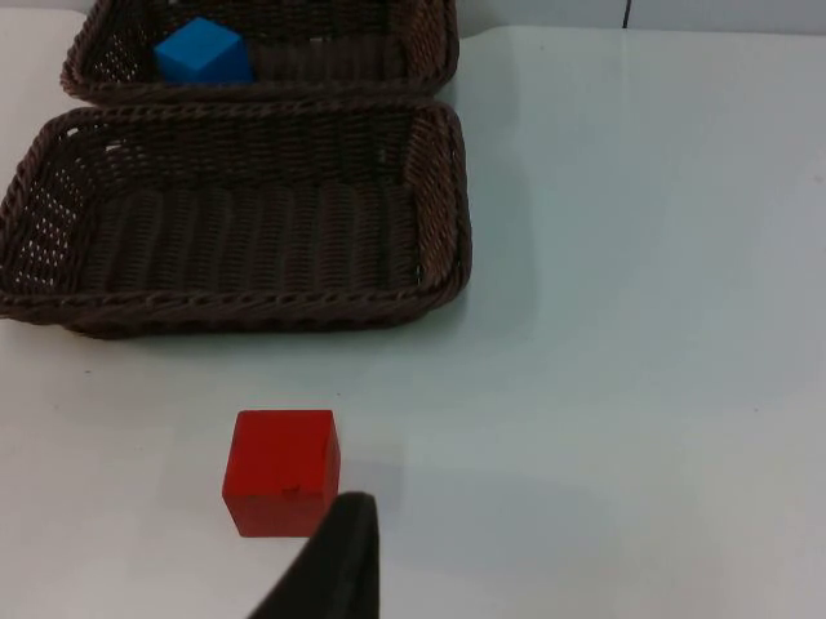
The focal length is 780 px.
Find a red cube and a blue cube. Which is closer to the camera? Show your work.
Red cube: pixel (285, 458), depth ≈ 38.7 cm
Blue cube: pixel (204, 52), depth ≈ 58.6 cm
Comparison: 38.7 < 58.6
Closer to the camera: red cube
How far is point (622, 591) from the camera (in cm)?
38.5
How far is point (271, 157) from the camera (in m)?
0.563
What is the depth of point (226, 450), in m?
0.446
